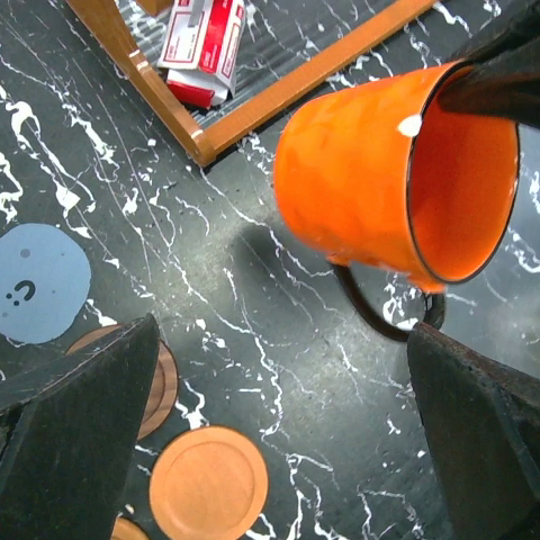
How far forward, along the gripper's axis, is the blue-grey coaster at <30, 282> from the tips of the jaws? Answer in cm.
Approx. 12.3 centimeters
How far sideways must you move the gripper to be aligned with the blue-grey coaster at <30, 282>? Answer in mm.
Left: 190 millimeters
